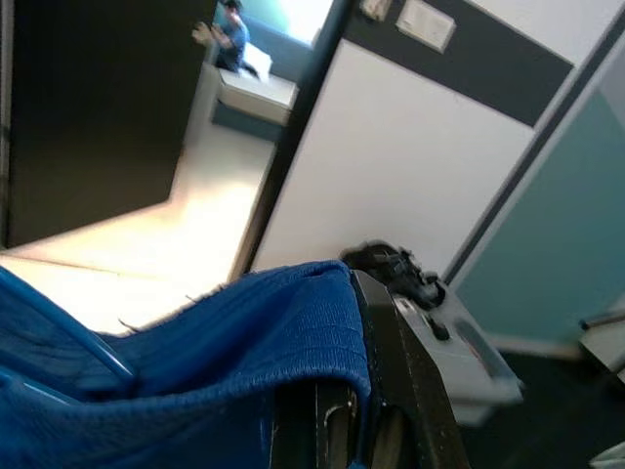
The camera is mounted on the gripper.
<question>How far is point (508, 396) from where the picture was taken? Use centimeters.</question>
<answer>approximately 101.2 cm</answer>
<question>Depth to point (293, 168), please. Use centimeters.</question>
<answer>approximately 110.5 cm</answer>
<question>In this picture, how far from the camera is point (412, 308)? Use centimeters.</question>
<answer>approximately 113.7 cm</answer>
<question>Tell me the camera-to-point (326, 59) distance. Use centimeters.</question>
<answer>approximately 99.9 cm</answer>
